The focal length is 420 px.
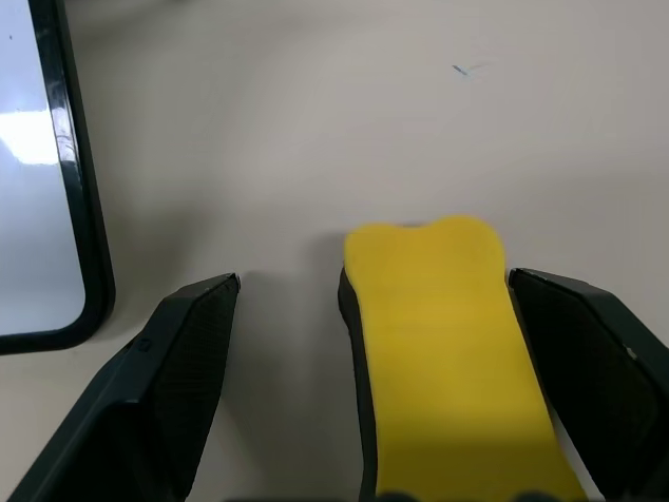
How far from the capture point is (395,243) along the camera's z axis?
96mm

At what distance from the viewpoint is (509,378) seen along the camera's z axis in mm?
79

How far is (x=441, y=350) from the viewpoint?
8.6 centimetres

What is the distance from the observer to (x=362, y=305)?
3.52 inches

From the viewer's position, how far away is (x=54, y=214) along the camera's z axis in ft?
0.284

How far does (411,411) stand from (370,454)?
1.1 cm

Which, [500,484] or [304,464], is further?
[304,464]

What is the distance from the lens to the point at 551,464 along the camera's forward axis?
7.1cm

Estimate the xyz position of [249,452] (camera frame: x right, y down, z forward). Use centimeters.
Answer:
(-1.9, 4.6, 9.4)

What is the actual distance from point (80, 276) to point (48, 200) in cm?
1.7

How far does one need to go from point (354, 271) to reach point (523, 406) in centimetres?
4.2

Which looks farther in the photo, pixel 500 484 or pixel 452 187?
pixel 452 187

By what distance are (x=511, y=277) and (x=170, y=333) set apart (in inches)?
2.90

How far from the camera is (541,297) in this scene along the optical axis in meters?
0.085

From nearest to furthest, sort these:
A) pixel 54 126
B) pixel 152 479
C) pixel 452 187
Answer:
pixel 152 479, pixel 54 126, pixel 452 187

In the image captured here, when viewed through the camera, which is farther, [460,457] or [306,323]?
[306,323]

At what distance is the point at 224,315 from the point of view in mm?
87

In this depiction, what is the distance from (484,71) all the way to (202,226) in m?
0.099

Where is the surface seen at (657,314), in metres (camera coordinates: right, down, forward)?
(0.085, 0.017, 0.109)

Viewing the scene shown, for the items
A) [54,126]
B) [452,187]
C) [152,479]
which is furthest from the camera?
[452,187]

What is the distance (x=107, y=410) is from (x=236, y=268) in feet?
0.182

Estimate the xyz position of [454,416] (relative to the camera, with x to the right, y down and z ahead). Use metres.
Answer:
(0.021, 0.030, 0.074)

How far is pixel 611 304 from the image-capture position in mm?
72
